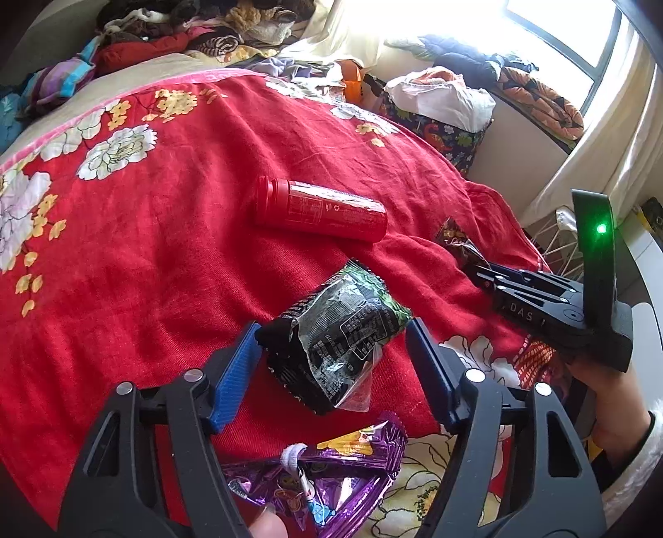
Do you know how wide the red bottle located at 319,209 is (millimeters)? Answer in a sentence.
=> Width-wise, the red bottle located at 319,209 comes in at 32 millimeters.
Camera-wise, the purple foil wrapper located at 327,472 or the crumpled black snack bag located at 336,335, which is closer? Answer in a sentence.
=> Measured from the camera, the closer of the purple foil wrapper located at 327,472 and the crumpled black snack bag located at 336,335 is the purple foil wrapper.
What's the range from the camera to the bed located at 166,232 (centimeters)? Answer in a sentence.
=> The bed located at 166,232 is at a depth of 14.0 centimeters.
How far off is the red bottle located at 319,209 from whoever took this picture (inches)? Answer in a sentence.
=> The red bottle located at 319,209 sits 6.1 inches from the camera.
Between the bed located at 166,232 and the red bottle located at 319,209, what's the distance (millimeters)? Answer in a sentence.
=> The estimated distance from the red bottle located at 319,209 to the bed located at 166,232 is 102 millimeters.
